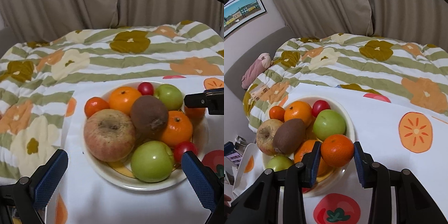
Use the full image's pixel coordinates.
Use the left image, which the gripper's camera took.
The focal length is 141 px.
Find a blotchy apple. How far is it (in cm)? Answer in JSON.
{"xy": [109, 135], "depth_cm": 16.2}
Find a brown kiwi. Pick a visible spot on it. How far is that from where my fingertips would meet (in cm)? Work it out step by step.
Where the fingertips would meet: pixel (124, 148), depth ≈ 13.1 cm
Brown kiwi: pixel (149, 115), depth ≈ 16.5 cm
Forward = object depth − fingertip depth = 16.5 − 13.1 = 3.4 cm
Right of the fingertips ≈ 2.9 cm
Down from the fingertips ≈ -3.0 cm
Distance = √(forward² + right² + down²) = √(3.4² + 2.9² + (-3.0)²) = 5.4 cm
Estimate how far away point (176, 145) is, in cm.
17.9
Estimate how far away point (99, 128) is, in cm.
16.7
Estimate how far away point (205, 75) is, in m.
0.583
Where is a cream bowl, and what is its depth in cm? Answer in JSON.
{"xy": [150, 185], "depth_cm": 15.1}
